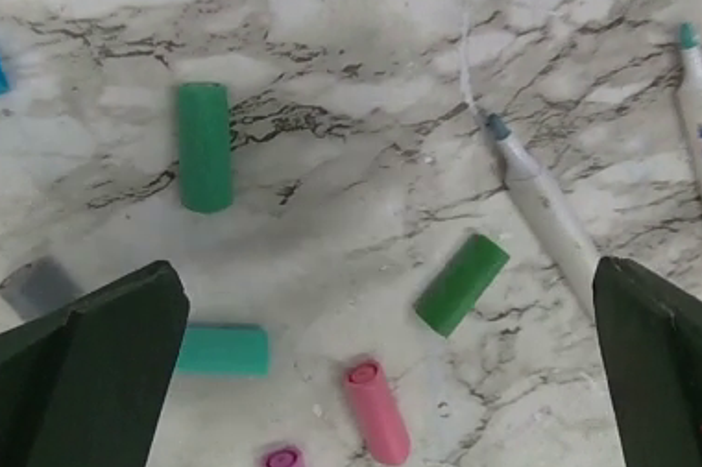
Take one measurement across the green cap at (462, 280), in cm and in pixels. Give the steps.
True size ≈ 3.0 cm
Endpoints: (429, 323), (492, 244)
Size in pixels = √((492 - 429)² + (323 - 244)²) = 101 px
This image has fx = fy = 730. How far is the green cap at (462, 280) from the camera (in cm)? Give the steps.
Distance from the camera = focal length · true size / size in pixels = 730 · 3.0 / 101 = 21.7 cm
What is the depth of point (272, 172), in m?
0.188
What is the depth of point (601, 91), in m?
0.217
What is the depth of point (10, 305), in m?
0.173
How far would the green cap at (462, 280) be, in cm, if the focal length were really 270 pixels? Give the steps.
Distance from the camera = focal length · true size / size in pixels = 270 · 3.0 / 101 = 8.0 cm
